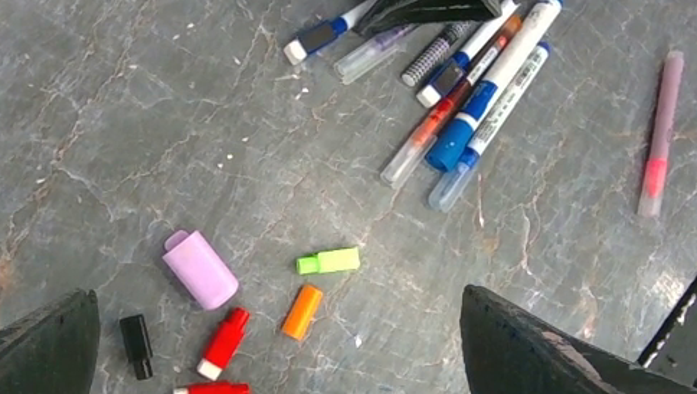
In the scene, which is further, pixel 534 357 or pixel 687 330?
pixel 687 330

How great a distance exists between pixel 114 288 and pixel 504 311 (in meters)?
0.252

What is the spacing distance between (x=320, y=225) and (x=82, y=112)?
14.6cm

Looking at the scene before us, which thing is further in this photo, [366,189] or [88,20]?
[366,189]

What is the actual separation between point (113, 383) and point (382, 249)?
17.1 cm

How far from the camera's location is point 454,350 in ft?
1.275

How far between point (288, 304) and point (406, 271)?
76mm

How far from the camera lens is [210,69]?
1.150 ft

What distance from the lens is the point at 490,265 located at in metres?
0.402

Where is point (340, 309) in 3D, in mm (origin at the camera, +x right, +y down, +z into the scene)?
(-5, 67, 365)

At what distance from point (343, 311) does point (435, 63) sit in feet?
0.538

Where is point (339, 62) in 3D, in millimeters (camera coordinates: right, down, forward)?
(-6, -79, 373)

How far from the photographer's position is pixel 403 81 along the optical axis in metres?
0.392

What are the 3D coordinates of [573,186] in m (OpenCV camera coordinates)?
(0.148, -0.007, 0.430)

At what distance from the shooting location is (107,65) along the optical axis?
33.1cm

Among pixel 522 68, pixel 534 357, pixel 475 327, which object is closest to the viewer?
pixel 534 357

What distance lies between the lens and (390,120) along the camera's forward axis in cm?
38.7

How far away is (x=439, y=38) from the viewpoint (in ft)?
1.309

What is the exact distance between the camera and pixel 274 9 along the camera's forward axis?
1.205 ft

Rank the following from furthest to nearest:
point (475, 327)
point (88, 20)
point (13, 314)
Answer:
point (88, 20) → point (13, 314) → point (475, 327)

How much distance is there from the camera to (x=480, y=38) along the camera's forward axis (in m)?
0.404

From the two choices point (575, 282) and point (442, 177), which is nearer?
point (442, 177)

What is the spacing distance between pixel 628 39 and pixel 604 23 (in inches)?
0.87
